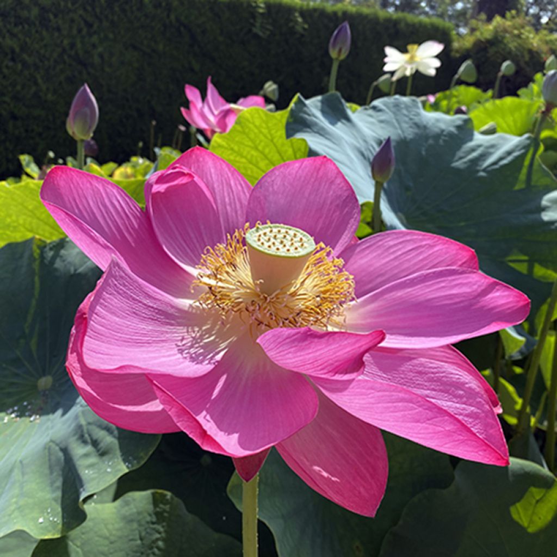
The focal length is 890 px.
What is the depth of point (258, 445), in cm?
35.6
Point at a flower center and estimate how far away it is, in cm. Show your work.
Location: (275, 278)
Edge pixels: (198, 266), (353, 292)
Span in the image = √((353 − 198)² + (292 − 266)²) = 157 px
Actual span ≈ 7.7 cm
Depth = focal length × actual span / span in the image = 890 × 7.7 / 157 = 43.6 cm
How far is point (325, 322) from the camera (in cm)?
43.7
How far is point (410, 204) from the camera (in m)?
0.610
